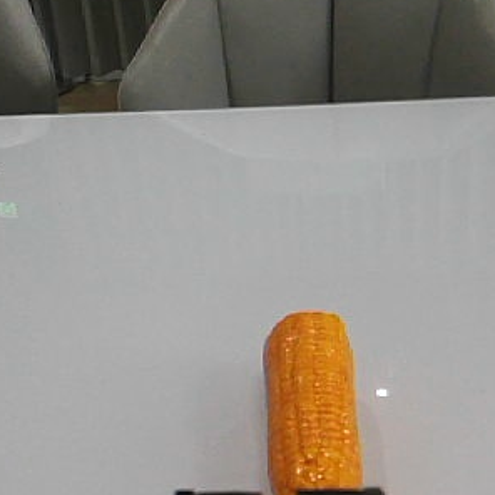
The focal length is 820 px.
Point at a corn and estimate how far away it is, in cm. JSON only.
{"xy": [315, 449], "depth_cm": 32.5}
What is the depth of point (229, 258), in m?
0.563
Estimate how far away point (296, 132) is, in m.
0.793
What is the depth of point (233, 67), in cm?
99.9
